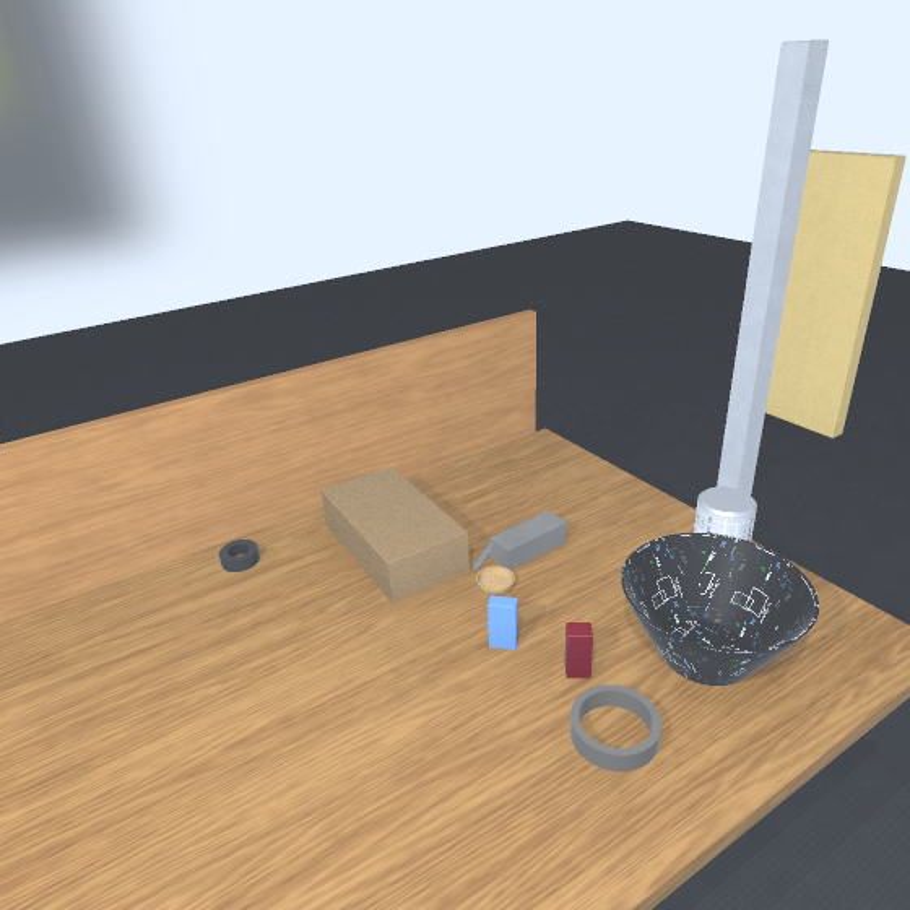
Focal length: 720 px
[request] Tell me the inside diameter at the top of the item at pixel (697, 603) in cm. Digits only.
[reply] 20.4
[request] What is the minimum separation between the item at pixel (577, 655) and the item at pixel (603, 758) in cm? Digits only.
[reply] 3.4
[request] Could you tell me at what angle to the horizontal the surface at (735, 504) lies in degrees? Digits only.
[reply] 1
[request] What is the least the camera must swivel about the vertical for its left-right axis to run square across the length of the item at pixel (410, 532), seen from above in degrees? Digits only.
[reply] 30
